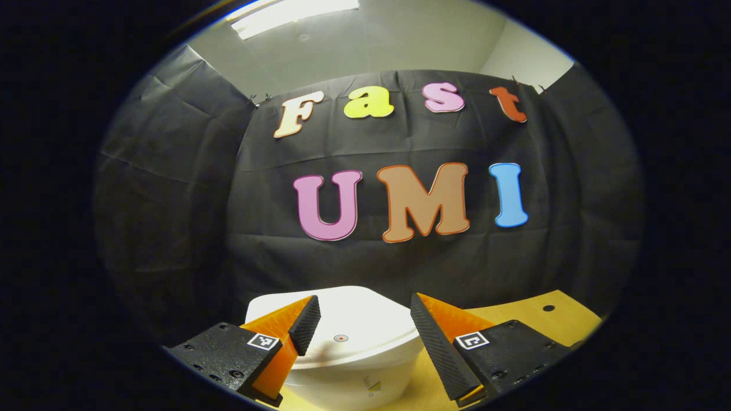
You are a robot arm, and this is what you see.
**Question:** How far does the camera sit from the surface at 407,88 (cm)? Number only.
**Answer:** 66.6

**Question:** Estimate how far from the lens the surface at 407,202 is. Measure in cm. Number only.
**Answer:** 61.9

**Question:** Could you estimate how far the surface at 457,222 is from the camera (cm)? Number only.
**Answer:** 57.7

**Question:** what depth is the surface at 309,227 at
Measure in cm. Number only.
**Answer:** 70.6

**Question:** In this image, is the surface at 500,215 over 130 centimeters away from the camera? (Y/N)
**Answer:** N.

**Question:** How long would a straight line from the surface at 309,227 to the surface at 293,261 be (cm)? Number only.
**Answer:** 18.4

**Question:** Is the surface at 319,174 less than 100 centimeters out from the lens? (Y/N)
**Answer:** Y.

